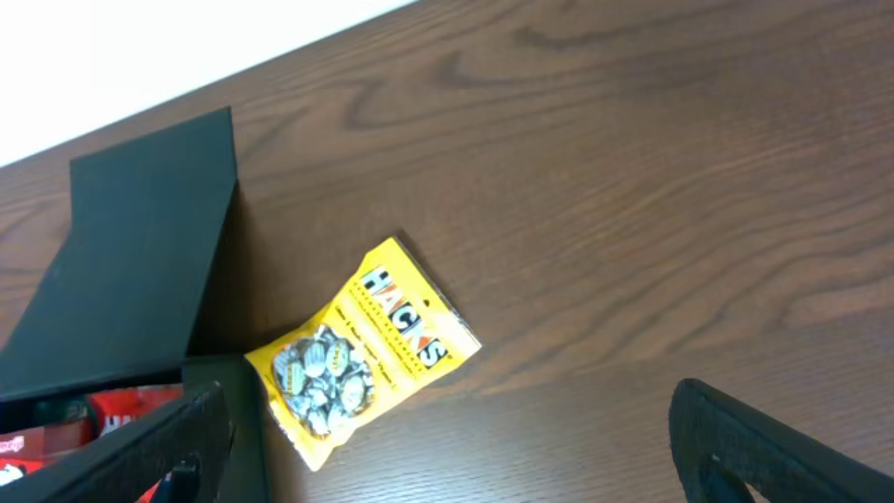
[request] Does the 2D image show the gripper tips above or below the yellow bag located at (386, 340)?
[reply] below
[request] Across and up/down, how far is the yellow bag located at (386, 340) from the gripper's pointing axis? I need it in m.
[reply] left 0.045 / down 0.137
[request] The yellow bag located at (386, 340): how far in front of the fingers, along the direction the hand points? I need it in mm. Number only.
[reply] 216
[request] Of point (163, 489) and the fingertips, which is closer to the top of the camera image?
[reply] the fingertips
